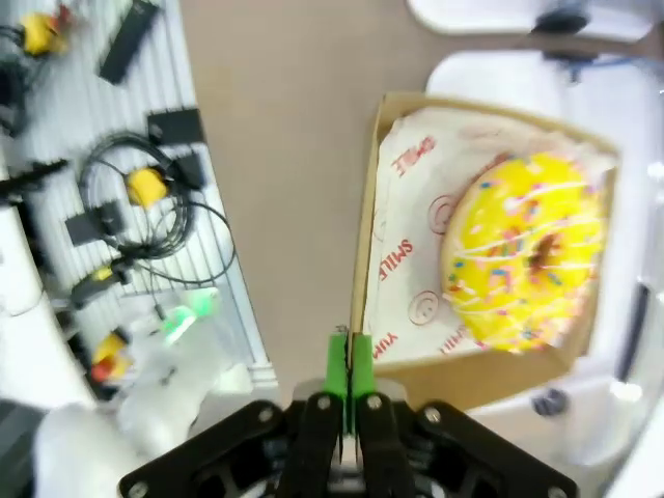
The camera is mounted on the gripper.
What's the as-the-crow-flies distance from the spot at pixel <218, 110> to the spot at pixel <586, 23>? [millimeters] 399
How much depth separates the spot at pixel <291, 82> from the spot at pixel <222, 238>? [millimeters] 237
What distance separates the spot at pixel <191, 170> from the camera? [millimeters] 546
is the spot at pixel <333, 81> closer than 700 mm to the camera yes
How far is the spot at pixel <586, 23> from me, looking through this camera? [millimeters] 251
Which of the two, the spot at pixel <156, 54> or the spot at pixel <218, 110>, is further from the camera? spot at pixel <156, 54>
